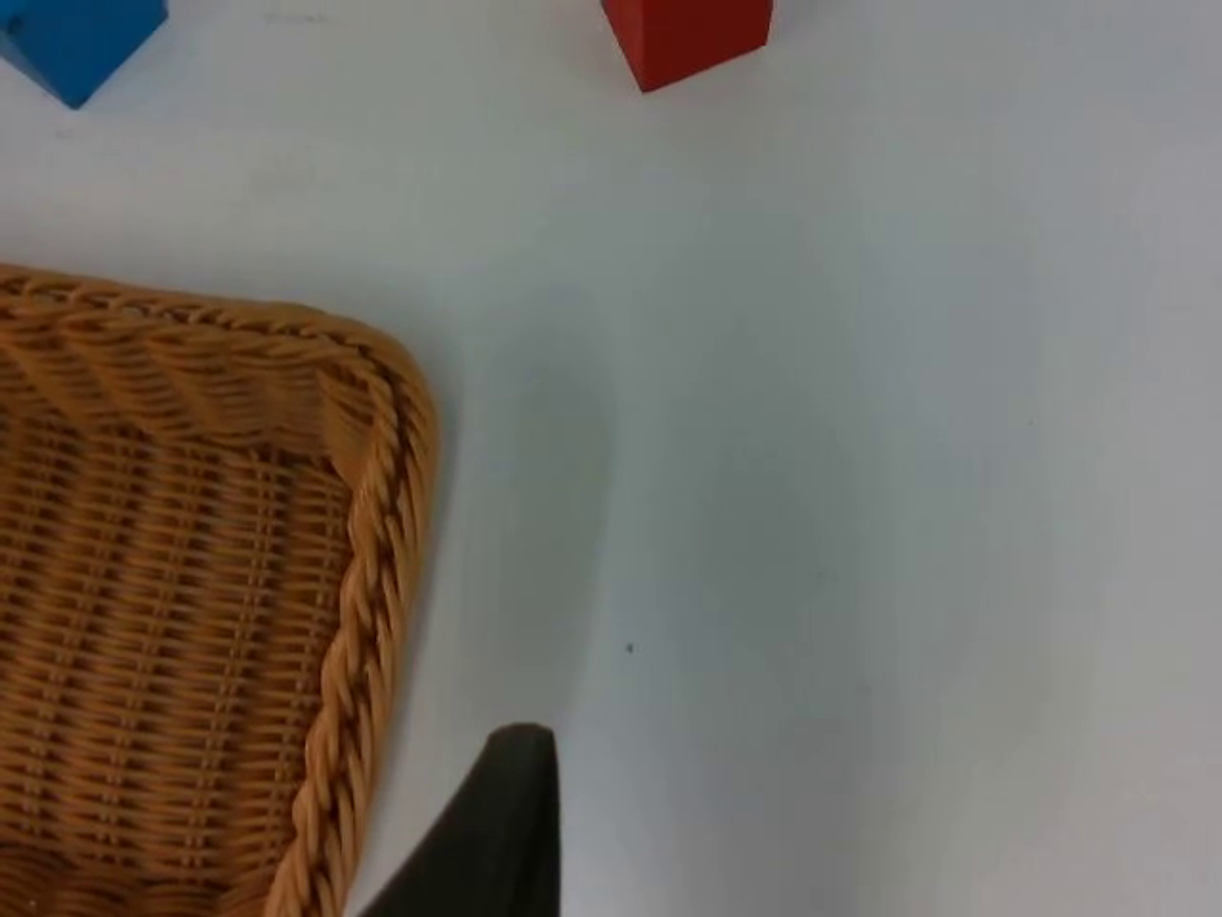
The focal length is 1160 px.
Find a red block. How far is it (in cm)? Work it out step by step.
Location: (688, 35)
Edges: (619, 46), (760, 46)
Size in pixels = 760 - 619 = 141 px
True size ≈ 5.1 cm
Distance = focal length * true size / size in pixels = 1160 * 5.1 / 141 = 42.0 cm
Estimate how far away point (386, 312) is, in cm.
39.4
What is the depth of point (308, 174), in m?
0.41
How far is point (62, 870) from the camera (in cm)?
33.5
